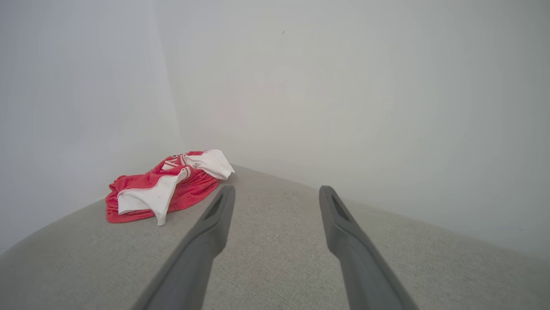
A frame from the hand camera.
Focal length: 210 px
Operator: From the viewpoint of this shot, is the spot at pixel <84, 179> under 30 cm away? True or false?
Robot: False
Operator: What is the distance between the camera and the spot at pixel <325, 84>?
Robot: 52.4 cm
Operator: Distance, the garment @ <168, 190> to the plain pale wall @ <343, 86>?
Robot: 43.7 cm
Operator: Tell me the distance between the camera and the garment @ <168, 190>.
Robot: 38.9 cm
Operator: Has the spot at pixel <59, 33> got more than 100 cm of space between it and the camera? True or false?
Robot: False
